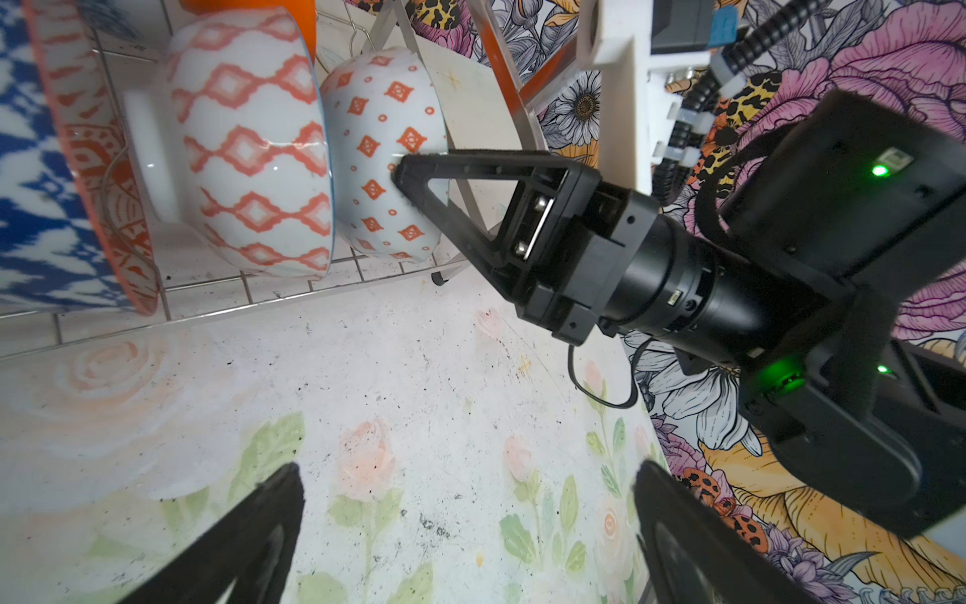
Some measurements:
(1) how far forward must the claw go to be level with the bowl at (226,116)
In cm, please. Digits only.
Solution: 6.8
(2) Estimate the left/right move needed to align the gripper with the bowl at (226,116). In cm, please.
Solution: left by 8.1
